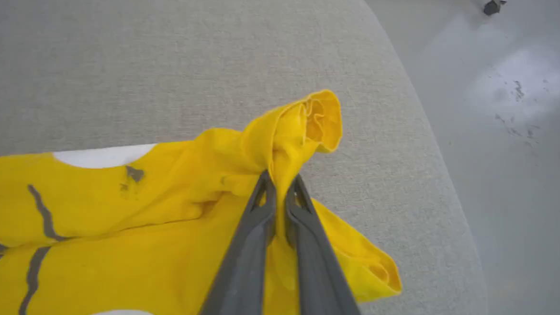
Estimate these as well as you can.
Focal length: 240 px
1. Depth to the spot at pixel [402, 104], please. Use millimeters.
The spot at pixel [402, 104] sits about 255 mm away.
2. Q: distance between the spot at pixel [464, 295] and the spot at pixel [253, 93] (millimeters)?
Somewhere around 245 mm.
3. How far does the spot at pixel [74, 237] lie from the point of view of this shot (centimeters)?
The spot at pixel [74, 237] sits about 14.8 cm away.
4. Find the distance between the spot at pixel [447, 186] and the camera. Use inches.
I'd say 8.9 in.
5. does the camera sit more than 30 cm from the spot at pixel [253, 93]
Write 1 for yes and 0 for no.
0
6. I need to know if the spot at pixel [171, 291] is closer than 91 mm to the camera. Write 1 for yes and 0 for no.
0
